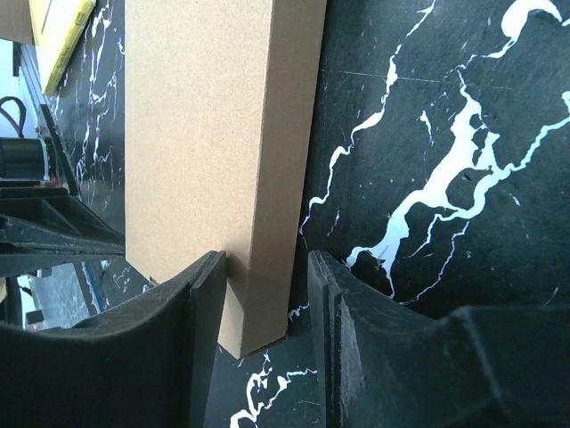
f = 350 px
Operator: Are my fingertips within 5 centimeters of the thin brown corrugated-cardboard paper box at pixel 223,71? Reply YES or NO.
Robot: NO.
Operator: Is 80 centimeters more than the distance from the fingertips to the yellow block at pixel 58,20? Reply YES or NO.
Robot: YES.
